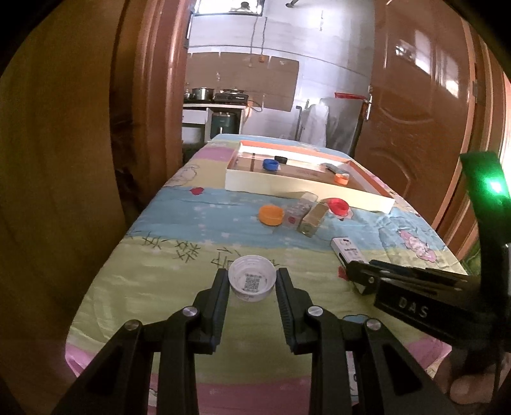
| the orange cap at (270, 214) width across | 2.9 cm |
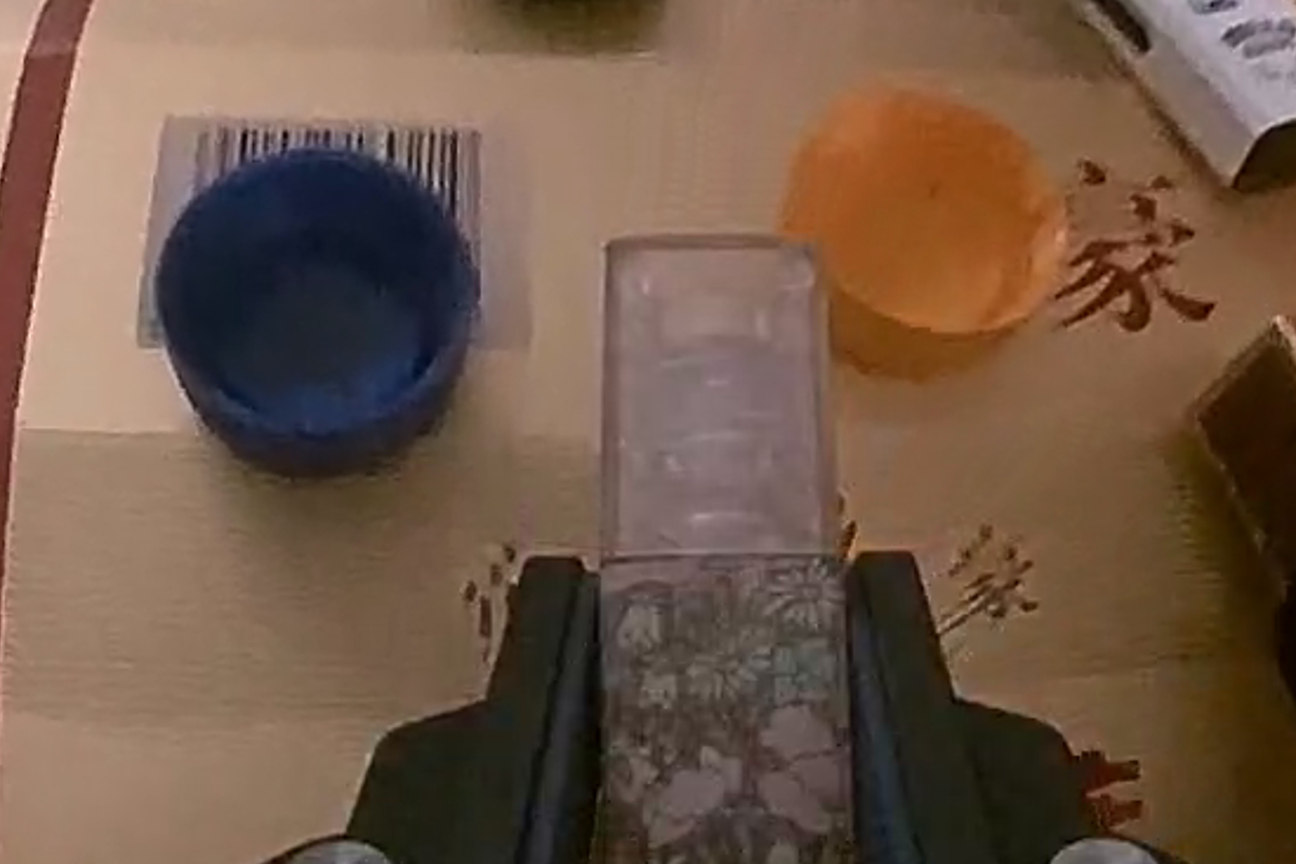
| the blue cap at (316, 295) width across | 3.0 cm |
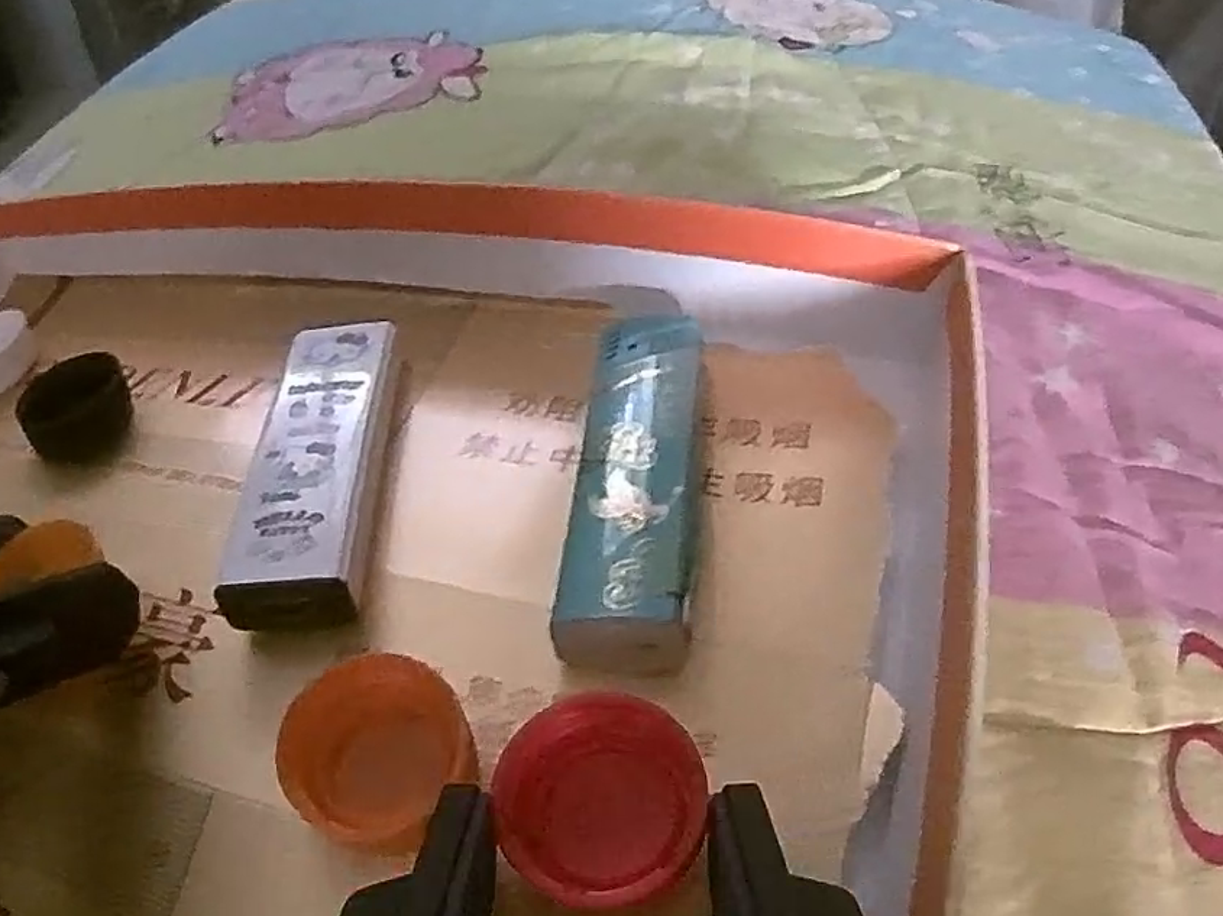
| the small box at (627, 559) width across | 2.2 cm |
